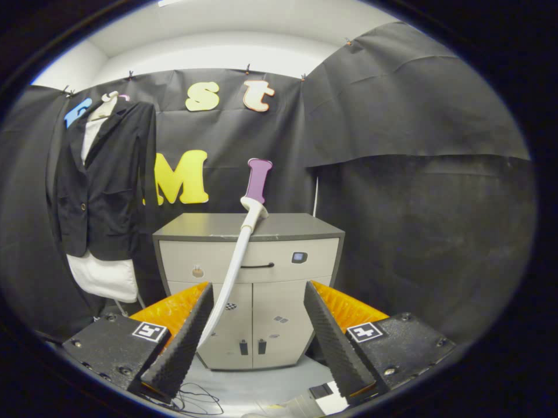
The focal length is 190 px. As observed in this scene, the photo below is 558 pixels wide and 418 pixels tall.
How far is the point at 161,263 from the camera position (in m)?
0.402

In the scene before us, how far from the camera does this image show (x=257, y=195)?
1.011 metres

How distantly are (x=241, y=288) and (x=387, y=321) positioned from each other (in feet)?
1.528

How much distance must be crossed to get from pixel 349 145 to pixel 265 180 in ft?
1.689

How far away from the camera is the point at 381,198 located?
58.8 centimetres

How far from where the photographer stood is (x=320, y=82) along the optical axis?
75.0cm

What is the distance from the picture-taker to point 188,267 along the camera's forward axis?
41.8 centimetres

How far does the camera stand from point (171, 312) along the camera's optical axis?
0.083 m

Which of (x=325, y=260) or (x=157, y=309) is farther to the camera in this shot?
(x=325, y=260)

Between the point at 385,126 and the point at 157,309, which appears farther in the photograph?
the point at 385,126

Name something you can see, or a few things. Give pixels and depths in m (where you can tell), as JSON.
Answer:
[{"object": "grey cabinet", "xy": [249, 287], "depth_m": 0.471}, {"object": "dark jacket", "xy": [103, 180]}, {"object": "white garment", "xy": [105, 277]}, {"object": "long white wand", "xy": [235, 267], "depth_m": 0.397}]

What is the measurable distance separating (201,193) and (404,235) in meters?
0.924

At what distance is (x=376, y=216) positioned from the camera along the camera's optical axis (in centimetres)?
60.8

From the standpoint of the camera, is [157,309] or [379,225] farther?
[379,225]

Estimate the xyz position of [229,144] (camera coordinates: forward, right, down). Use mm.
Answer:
(923, -259, -396)

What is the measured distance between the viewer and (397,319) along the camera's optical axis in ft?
0.221

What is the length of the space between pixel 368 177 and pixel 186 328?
723mm

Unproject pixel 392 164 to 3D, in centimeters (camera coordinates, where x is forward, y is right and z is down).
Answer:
(52.0, 38.0, -17.0)
